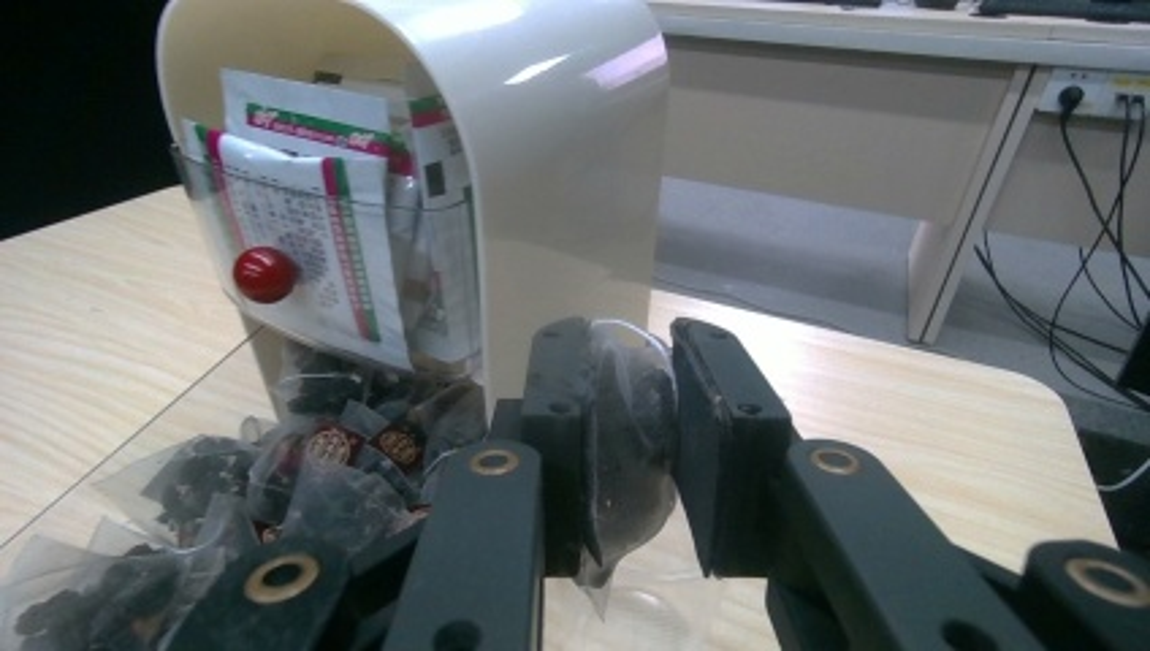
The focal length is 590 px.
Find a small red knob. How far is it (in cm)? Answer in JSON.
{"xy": [264, 272], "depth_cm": 17.3}
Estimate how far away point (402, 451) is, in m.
0.225
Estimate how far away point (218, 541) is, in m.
0.207
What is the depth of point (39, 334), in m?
0.387
